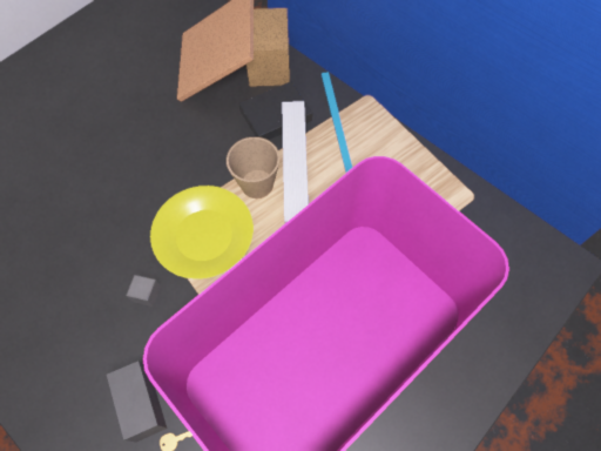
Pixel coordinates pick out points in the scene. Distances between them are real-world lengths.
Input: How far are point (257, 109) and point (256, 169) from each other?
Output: 10.3 centimeters.
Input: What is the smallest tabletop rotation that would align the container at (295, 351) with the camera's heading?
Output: 48 deg.
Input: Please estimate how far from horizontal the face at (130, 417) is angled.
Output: 0 deg.
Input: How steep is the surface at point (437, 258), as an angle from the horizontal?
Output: 90 deg.
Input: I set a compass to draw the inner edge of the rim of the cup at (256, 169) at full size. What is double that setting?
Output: 6.9 centimeters.
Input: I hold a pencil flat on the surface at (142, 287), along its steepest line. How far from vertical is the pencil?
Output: 90 deg.
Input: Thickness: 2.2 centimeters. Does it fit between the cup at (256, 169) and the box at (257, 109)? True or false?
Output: True.
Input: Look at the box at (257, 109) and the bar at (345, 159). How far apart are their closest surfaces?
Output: 3.2 centimeters.
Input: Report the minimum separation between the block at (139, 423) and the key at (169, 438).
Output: 0.7 centimeters.
